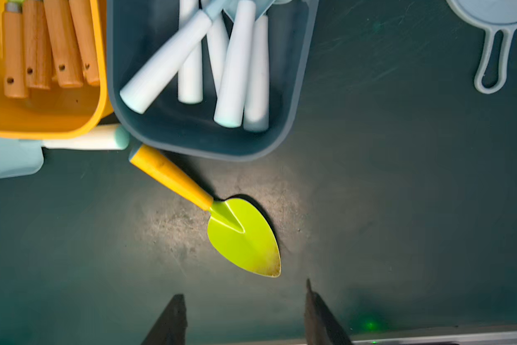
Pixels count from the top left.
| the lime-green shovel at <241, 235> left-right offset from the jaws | Left 0.004 m |
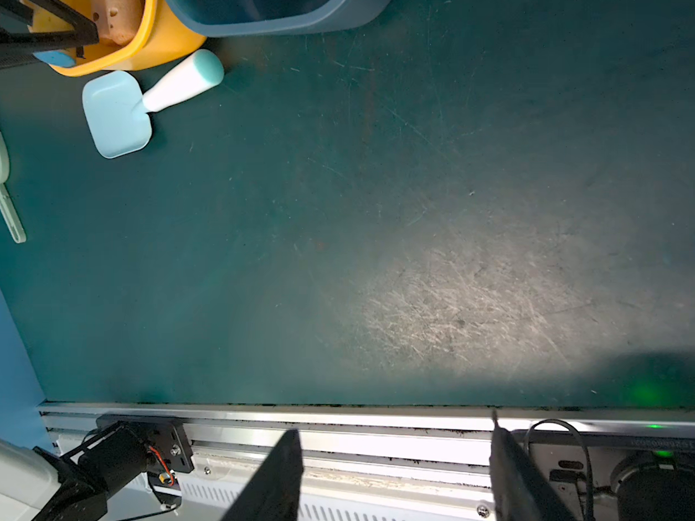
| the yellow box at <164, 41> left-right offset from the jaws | Left 0.171 m |
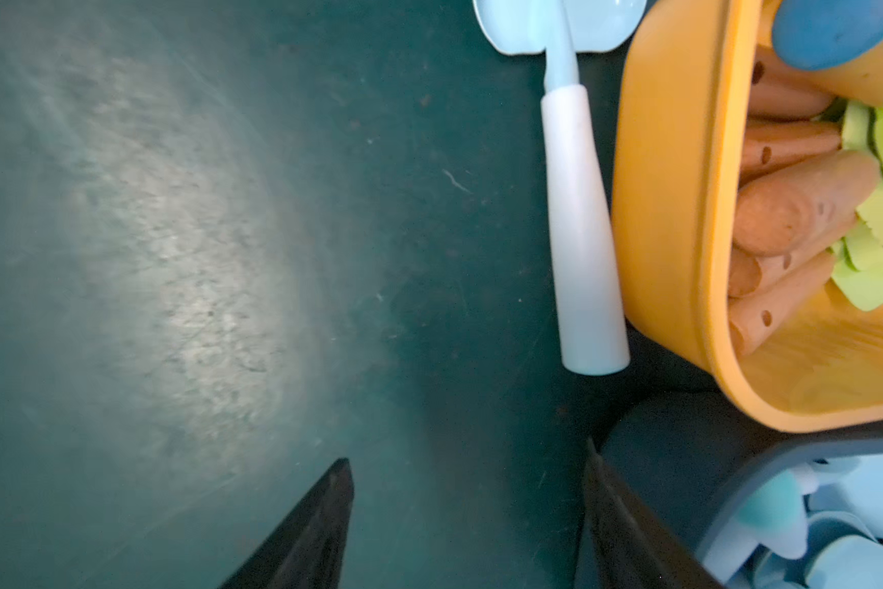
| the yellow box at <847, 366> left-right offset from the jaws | Right 0.163 m |
